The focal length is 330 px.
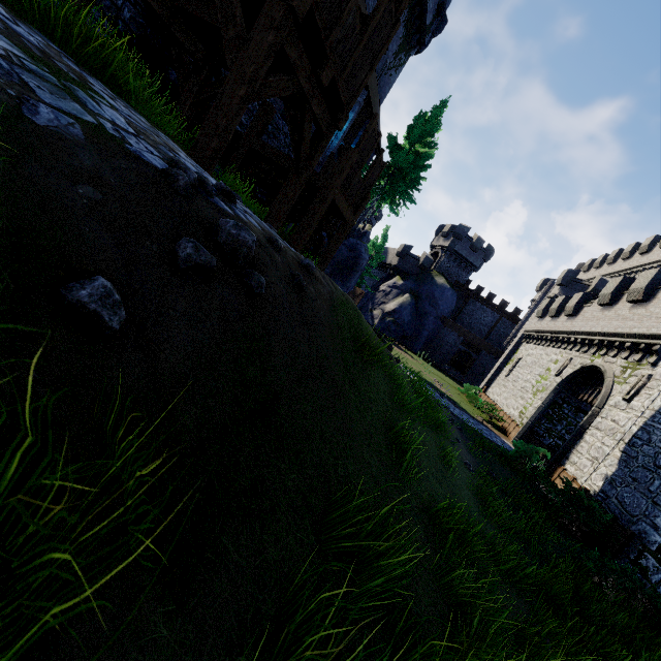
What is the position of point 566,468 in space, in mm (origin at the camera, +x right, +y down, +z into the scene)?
(11163, 6522, 15633)

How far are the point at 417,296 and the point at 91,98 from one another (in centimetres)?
4209

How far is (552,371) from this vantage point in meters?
23.1

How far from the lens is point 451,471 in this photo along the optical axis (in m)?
7.42

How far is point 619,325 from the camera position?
1803cm

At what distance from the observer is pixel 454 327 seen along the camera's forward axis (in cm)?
4159

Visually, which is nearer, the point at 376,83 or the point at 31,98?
the point at 31,98

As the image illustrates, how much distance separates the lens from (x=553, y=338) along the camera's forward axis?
85.7 ft

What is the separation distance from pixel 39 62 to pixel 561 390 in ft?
83.1

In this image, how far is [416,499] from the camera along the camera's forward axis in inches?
164

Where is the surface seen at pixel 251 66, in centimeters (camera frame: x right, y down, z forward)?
(-119, -397, 497)

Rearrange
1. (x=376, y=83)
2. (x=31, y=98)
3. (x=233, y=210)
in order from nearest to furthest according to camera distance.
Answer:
(x=31, y=98)
(x=233, y=210)
(x=376, y=83)

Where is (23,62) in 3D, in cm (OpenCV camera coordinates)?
(-182, -159, 196)

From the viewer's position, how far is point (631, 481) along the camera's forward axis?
12109 millimetres

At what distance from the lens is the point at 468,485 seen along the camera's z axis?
26.1 feet

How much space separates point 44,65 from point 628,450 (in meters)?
18.7

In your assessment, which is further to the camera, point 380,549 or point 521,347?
point 521,347

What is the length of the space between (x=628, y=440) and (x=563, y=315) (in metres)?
15.2

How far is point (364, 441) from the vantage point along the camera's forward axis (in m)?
3.55

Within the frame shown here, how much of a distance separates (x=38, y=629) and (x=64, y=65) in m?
3.64

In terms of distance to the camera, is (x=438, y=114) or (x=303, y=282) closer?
(x=303, y=282)

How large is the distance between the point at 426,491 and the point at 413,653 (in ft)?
8.89

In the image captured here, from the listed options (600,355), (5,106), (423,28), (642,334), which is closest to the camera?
(5,106)
